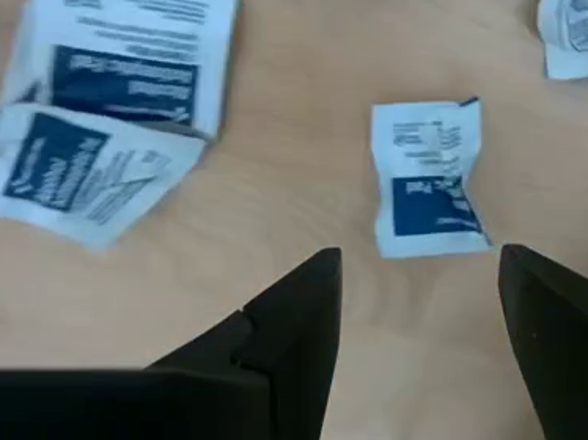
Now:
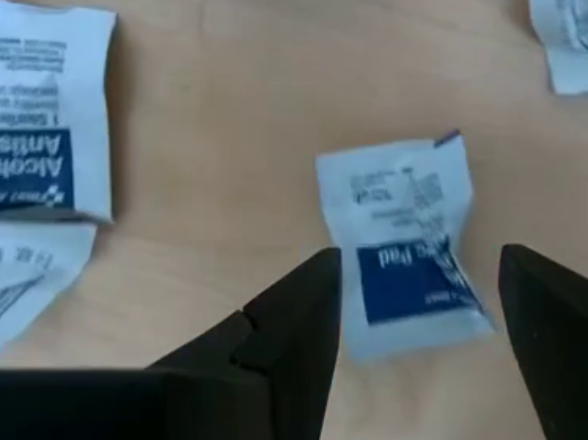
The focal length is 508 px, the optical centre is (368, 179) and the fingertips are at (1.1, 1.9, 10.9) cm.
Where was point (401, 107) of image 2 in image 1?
[437, 76]
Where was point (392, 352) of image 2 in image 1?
[409, 256]
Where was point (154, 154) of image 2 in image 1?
[253, 92]
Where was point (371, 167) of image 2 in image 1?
[410, 118]
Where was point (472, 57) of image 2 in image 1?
[491, 45]
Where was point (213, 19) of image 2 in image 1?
out of view
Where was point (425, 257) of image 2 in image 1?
[441, 189]
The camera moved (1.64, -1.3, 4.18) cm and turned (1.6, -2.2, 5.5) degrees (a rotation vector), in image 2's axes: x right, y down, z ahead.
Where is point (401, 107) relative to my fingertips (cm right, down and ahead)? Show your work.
In image 1: (437, 76)
Lens distortion: small
Corrected for the turn = (437, 76) rotated by (-1.6, 2.2, -5.5) degrees = (447, 83)
Parallax in x = 447 - 401 = 46 px
Pixels from centre = 447 - 368 = 79 px
Depth = (focal length * move right - pixels from centre * move ahead) / parallax = (508 * 1.64 - 79 * 4.18) / 46 = (833.12 - 330.22) / 46 = 502.9 / 46 = 10.9 cm
Right of the camera = (x - centre x) * depth / focal length = (401 - 368) * 10.9 / 508 = 0.7 cm
Down from the camera = (y - centre y) * depth / focal length = (107 - 179) * 10.9 / 508 = -1.5 cm
Offset = (right, down, depth) - fingertips = (0.7, -1.5, 10.9) - (1.1, 1.9, 10.9) = (-0.4, -3.4, 0.0) cm
Between the fingers? no
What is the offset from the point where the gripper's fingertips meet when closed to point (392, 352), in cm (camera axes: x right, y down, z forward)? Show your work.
In image 1: (409, 256)
Lens distortion: small
Corrected for the turn = (409, 256) rotated by (-1.6, 2.2, -5.5) degrees = (437, 266)
Parallax in y = 266 - 352 = -86 px
Pixels from centre = 266 - 179 = 87 px
Depth = (focal length * move down - pixels from centre * move ahead) / parallax = (508 * (-1.3) - 87 * 4.18) / (-86) = (-660.4 - 363.66) / (-86) = -1024.06 / (-86) = 11.9 cm
Right of the camera = (x - centre x) * depth / focal length = (392 - 368) * 11.9 / 508 = 0.6 cm
Down from the camera = (y - centre y) * depth / focal length = (352 - 179) * 11.9 / 508 = 4.1 cm
Offset = (right, down, depth) - fingertips = (0.6, 4.1, 11.9) - (1.1, 1.9, 10.9) = (-0.5, 2.2, 1.0) cm
Between the fingers? no
